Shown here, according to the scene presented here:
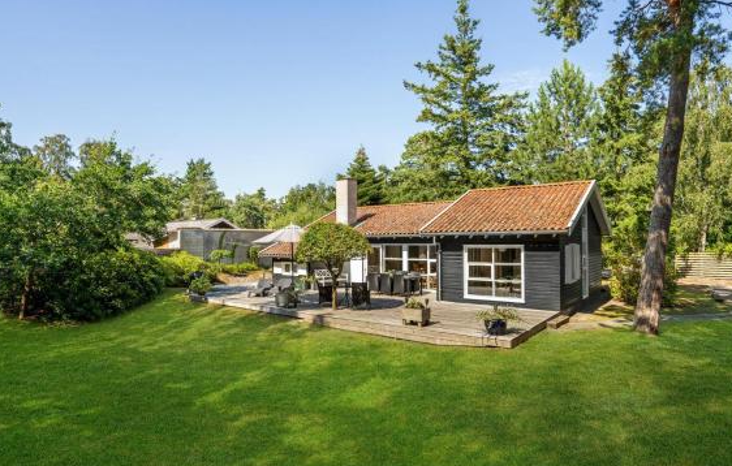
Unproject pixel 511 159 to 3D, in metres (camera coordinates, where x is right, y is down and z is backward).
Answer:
(10.63, -5.38, -29.69)

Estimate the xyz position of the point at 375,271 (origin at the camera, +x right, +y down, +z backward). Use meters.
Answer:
(0.44, 1.71, -18.01)

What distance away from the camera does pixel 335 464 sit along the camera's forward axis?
470 centimetres

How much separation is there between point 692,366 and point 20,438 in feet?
37.0

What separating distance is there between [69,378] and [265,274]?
59.3 ft

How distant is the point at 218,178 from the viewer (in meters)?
72.7

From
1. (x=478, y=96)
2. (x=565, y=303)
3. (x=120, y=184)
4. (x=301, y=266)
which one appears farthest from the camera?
(x=478, y=96)

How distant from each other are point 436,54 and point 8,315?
96.0 ft

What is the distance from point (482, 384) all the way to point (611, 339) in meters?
4.77

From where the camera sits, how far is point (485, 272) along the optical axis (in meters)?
13.9

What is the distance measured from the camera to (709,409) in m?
5.84

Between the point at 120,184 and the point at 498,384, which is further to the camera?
the point at 120,184

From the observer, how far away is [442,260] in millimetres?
14604

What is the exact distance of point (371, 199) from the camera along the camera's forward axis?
42.8m

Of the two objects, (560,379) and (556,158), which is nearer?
(560,379)

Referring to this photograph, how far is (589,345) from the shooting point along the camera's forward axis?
9.20 m

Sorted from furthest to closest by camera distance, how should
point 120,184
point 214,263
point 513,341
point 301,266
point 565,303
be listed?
point 214,263 → point 301,266 → point 120,184 → point 565,303 → point 513,341

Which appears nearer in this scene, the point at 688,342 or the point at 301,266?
the point at 688,342

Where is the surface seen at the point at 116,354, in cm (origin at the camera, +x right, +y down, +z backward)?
(-591, 289, -964)

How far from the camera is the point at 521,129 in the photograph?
30.3 meters

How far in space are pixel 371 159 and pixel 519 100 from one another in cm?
1908

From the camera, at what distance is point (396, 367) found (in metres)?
8.08

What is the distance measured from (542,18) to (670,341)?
366 inches
